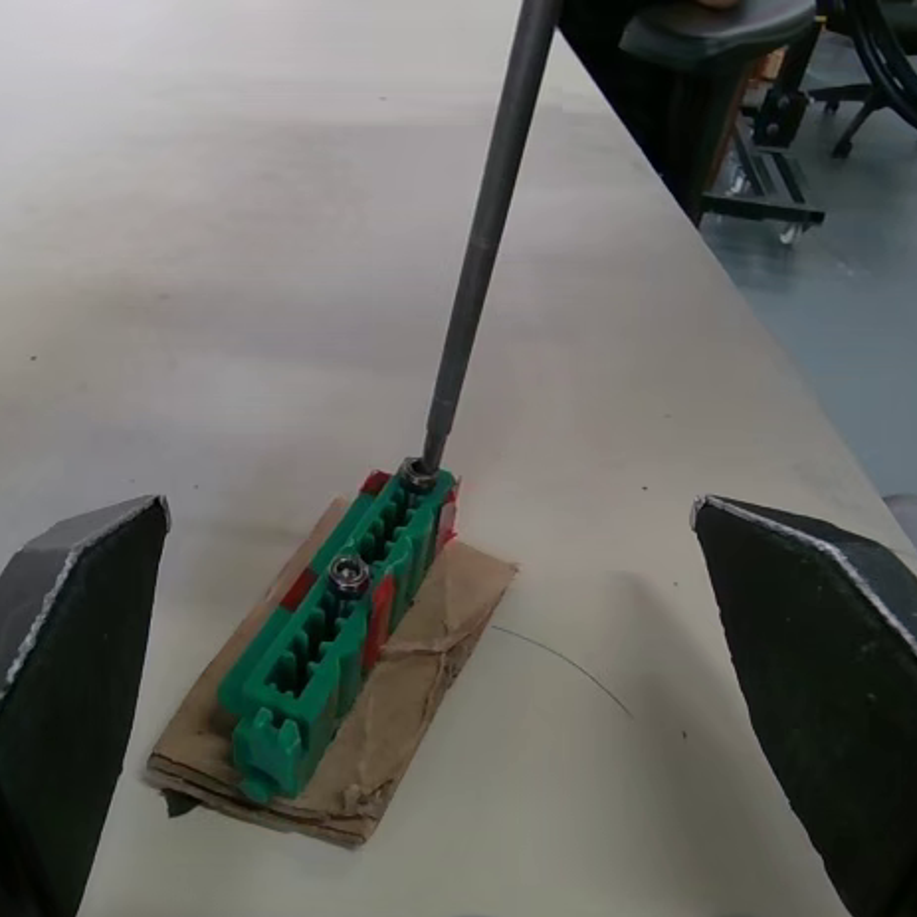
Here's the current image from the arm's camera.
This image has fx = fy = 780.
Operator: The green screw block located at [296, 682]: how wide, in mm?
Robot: I'd put it at 14 mm.
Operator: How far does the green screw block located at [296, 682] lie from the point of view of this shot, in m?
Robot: Roughly 0.090 m from the viewpoint.
